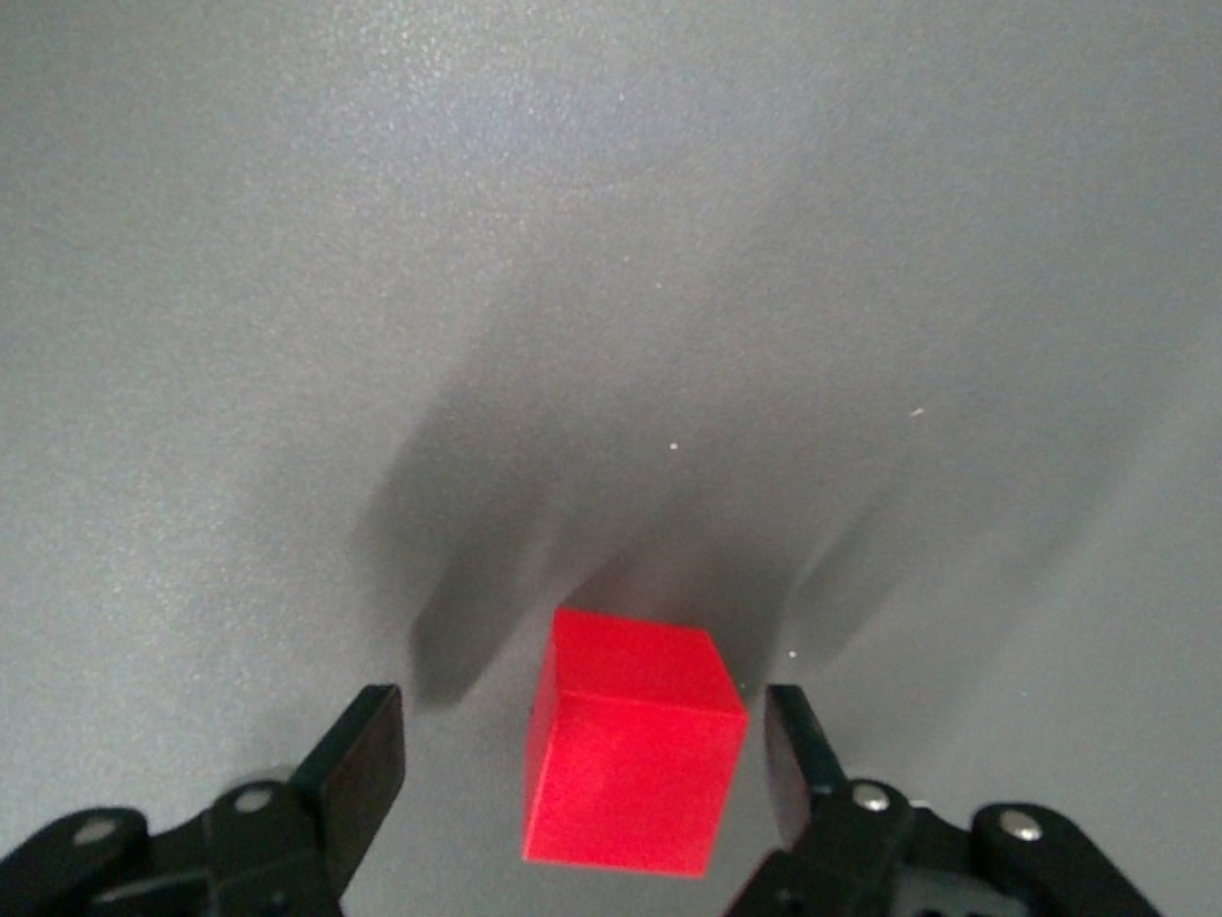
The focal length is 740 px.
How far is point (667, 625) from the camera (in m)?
0.16
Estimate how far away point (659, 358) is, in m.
0.15
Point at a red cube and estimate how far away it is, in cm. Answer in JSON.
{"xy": [638, 721], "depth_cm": 12.7}
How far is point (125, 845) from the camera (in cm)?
10.0
